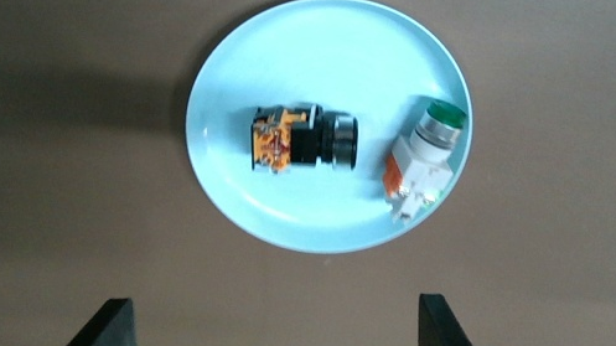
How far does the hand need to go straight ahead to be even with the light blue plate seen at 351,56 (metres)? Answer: 0.15 m
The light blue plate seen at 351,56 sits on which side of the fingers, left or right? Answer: Right
